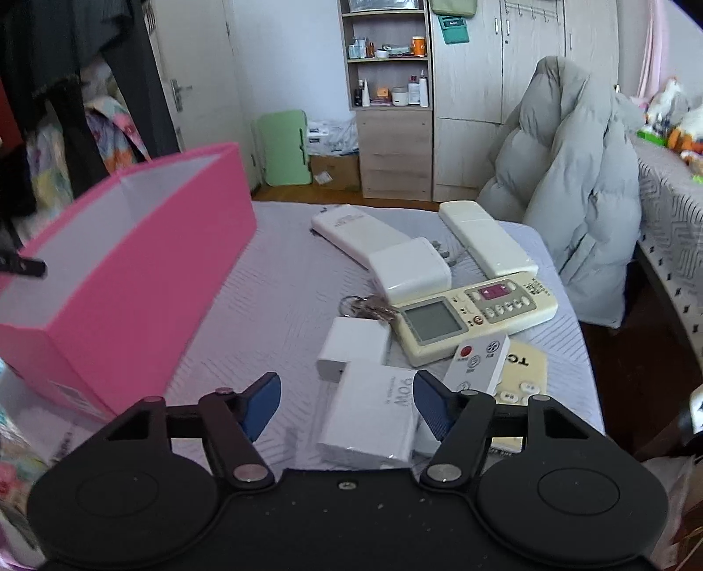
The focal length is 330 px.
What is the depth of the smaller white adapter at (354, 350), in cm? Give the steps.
True span: about 4.2 cm
Edges: (322, 347), (387, 354)
Span in the image = sqrt((387 - 322)^2 + (354 - 347)^2) = 65 px
Distance = focal length * true span / span in the image = 330 * 4.2 / 65 = 21.3 cm
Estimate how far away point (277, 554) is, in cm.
3.8
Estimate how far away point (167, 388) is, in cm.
21.4
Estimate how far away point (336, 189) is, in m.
2.175
